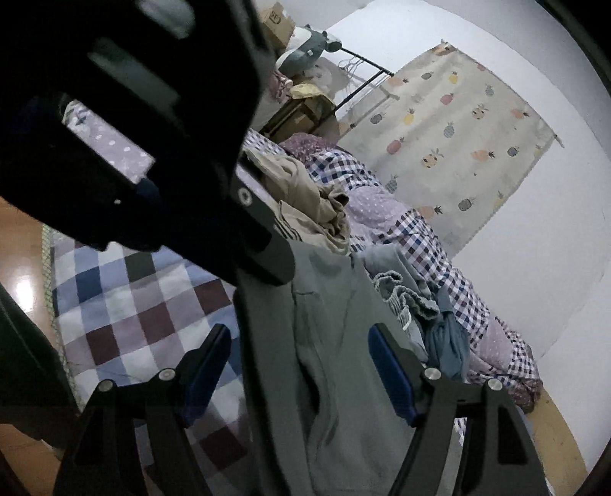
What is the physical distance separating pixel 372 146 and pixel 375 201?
70.3 cm

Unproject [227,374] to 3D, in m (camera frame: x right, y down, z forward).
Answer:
(-0.050, 0.074, 0.141)

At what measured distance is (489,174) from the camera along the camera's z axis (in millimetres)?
1043

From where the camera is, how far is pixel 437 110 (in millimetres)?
1138

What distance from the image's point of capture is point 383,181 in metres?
1.36

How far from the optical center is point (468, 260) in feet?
3.81

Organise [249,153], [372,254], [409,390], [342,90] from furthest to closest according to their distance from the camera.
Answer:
[342,90] → [372,254] → [249,153] → [409,390]

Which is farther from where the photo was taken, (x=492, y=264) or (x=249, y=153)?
(x=492, y=264)

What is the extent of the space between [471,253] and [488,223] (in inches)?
9.20

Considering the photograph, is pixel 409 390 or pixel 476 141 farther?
pixel 476 141

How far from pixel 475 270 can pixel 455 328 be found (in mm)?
976

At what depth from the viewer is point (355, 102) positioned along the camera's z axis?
1.38 m

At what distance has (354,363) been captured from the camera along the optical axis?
0.20m

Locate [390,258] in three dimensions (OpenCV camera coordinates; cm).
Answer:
(21.9, -1.6, 55.5)

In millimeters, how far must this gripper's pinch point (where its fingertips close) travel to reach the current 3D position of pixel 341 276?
141

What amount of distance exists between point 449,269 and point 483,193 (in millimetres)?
707

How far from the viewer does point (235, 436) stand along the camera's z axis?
11.9 cm

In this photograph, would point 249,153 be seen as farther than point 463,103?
No

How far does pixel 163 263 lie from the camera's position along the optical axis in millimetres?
161

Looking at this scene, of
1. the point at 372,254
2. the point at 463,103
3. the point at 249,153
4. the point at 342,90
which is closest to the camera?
the point at 249,153

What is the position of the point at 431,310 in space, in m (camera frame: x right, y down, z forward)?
(0.283, 0.099, 0.450)

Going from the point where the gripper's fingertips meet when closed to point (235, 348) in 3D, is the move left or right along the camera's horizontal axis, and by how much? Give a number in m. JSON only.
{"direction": "left", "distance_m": 0.048}

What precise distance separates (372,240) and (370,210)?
4.95 inches

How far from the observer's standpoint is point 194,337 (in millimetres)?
146

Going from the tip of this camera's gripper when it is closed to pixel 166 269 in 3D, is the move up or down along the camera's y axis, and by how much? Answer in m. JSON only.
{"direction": "up", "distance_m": 0.033}

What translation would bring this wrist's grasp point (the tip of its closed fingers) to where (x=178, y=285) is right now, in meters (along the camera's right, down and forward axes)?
(-0.093, -0.021, 0.030)

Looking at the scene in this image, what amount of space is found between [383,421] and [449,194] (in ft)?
4.69
